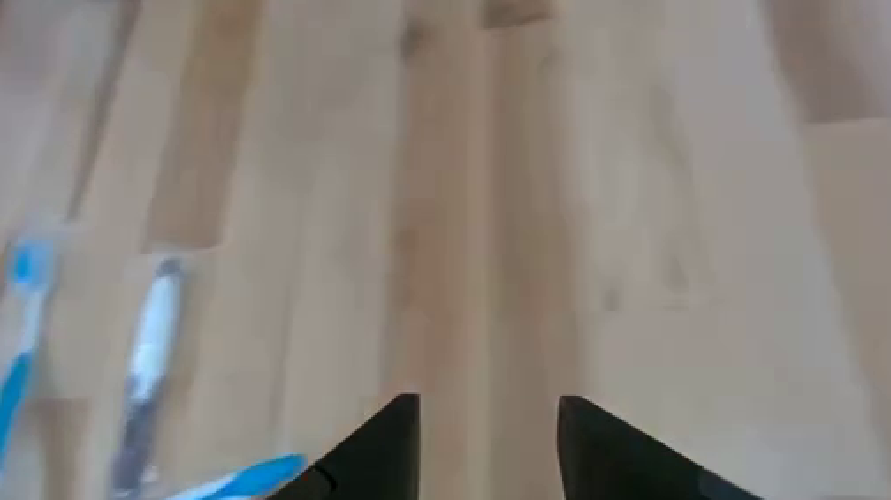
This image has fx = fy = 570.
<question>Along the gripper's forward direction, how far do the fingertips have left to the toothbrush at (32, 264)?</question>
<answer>Projected onto the approach axis, the distance from the fingertips to the toothbrush at (32, 264) comes to 7.9 in.</answer>
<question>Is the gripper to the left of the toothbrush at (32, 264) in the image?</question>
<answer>no</answer>
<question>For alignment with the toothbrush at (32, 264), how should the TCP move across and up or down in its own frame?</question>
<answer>The sideways and vertical offset from the gripper's axis to the toothbrush at (32, 264) is 9.0 in to the left and 0.9 in down.</answer>
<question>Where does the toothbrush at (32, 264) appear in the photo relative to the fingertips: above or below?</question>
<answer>The toothbrush at (32, 264) appears above the fingertips in the photo.</answer>
